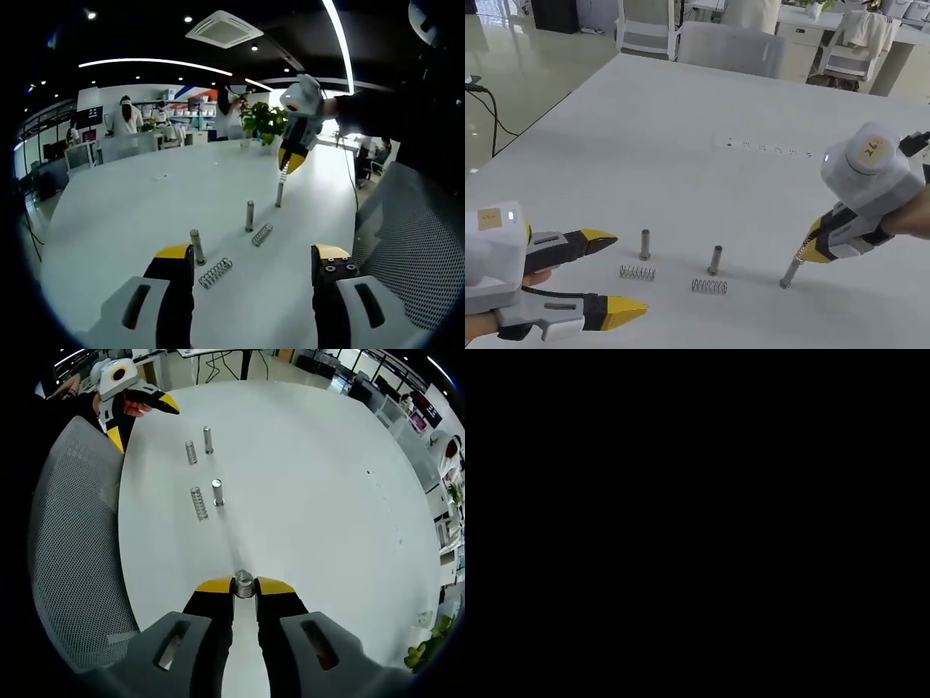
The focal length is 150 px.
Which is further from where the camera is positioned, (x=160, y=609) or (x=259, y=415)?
(x=259, y=415)

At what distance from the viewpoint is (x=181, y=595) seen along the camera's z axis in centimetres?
18.2

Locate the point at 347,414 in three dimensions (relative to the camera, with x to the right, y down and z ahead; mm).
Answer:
(511, -480, 453)

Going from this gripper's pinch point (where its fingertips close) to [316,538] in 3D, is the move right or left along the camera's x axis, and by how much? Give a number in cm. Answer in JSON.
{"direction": "right", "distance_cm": 12.9}

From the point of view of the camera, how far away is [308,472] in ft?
0.95

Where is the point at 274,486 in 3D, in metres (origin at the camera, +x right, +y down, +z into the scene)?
(0.065, -0.056, 0.265)

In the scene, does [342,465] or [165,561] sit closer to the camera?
[165,561]

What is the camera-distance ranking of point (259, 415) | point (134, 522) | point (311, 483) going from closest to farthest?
point (134, 522), point (311, 483), point (259, 415)

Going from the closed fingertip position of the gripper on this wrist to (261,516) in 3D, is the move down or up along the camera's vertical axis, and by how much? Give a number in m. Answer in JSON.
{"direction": "up", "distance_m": 0.064}

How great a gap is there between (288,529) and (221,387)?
21.52 inches

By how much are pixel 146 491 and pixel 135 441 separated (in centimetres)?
17.9

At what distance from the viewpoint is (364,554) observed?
8.97 inches

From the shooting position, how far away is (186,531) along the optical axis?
21.9cm

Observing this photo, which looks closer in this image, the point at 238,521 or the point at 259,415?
the point at 238,521

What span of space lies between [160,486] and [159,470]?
0.04m

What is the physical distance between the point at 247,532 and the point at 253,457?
155mm

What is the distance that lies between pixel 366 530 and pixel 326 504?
12.2 cm

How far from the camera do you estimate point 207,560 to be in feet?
0.68

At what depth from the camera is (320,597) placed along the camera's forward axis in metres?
0.19

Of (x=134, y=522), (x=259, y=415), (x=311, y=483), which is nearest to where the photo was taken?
(x=134, y=522)

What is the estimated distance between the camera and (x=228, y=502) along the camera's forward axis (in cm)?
24.4

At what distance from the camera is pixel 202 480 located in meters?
0.26

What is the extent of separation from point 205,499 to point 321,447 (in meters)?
0.33

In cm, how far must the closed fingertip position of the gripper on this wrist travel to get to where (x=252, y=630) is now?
10.3

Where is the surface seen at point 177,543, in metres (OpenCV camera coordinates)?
(-0.087, 0.037, 0.211)

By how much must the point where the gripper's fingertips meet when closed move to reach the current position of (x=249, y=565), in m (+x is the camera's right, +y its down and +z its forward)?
(0.012, 0.004, 0.082)

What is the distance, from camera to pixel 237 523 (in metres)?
0.23
